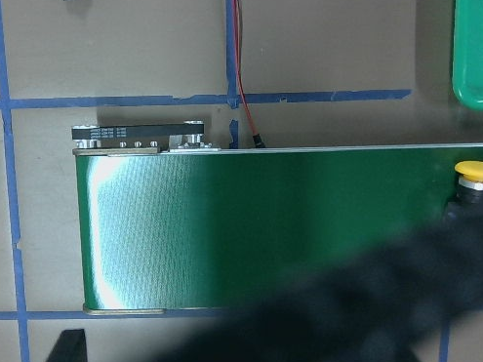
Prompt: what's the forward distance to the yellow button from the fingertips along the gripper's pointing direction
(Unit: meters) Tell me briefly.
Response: 0.252 meters in the pointing direction.

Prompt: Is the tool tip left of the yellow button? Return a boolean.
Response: True

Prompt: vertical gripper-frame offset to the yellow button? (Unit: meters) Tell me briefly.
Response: I'd say 0.032 meters up.

